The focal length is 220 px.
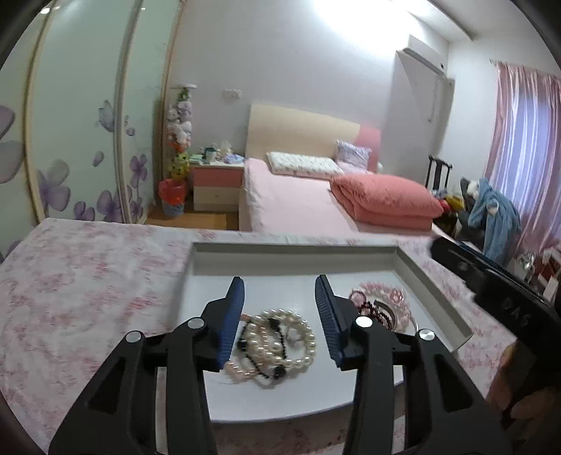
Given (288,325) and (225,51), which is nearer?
(288,325)

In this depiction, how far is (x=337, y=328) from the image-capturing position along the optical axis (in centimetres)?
7.9

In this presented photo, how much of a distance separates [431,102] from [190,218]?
3.321 metres

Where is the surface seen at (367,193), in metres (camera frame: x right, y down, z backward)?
(0.490, -0.190, -1.132)

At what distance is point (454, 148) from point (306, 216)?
2570 millimetres

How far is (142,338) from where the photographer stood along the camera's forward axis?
0.201 ft

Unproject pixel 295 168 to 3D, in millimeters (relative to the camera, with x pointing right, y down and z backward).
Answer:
(125, -489, -1731)

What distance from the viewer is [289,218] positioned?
1118 millimetres

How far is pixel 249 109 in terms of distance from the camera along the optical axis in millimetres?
1853

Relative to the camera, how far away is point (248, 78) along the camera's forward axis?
170.1cm

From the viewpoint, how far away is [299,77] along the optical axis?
5.782 feet

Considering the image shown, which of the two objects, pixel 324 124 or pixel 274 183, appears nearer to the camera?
pixel 274 183

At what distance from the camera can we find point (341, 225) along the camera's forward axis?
1.145 metres

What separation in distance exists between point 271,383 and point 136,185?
1.753 meters

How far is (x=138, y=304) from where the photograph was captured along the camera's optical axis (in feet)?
0.630

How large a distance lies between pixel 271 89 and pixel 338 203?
1330mm

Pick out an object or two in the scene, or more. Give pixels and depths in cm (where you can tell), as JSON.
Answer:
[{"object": "small blurred silvery ring", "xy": [292, 336]}, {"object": "pink floral cloth", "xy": [88, 280]}, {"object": "white tray", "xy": [298, 249], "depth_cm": 29.3}]

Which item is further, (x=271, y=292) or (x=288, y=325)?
(x=271, y=292)
